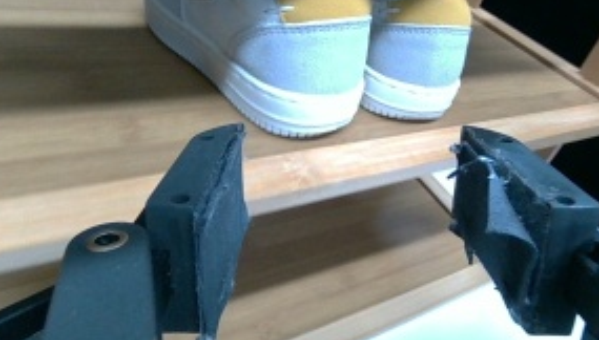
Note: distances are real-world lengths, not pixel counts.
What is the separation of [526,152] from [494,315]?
35.1cm

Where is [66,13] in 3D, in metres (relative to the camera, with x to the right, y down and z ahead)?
(-0.127, -0.086, 0.246)

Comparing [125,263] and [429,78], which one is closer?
[125,263]

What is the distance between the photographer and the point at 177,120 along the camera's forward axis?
19.9 cm

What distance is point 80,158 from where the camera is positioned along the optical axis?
16.9 centimetres

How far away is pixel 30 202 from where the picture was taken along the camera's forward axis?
0.475 feet

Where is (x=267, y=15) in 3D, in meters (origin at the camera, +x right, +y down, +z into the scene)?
(-0.012, -0.061, 0.178)

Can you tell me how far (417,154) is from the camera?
211mm

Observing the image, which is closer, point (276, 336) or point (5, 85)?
point (5, 85)

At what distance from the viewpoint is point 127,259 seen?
65 mm

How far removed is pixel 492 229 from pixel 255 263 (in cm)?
30.8

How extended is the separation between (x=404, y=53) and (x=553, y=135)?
11.4cm

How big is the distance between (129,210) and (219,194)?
8.1 cm

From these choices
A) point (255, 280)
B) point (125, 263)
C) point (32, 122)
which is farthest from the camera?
point (255, 280)

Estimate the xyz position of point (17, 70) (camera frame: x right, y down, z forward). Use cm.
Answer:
(-12.4, -4.4, 20.0)

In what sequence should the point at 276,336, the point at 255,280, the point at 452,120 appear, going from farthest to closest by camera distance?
the point at 255,280, the point at 276,336, the point at 452,120

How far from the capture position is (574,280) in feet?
0.24

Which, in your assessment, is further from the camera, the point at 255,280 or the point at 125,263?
the point at 255,280

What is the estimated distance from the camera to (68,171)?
0.16 m

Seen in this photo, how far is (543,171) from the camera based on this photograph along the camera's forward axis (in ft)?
0.27

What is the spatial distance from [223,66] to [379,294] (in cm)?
24.8

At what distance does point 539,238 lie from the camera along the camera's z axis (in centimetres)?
7.6
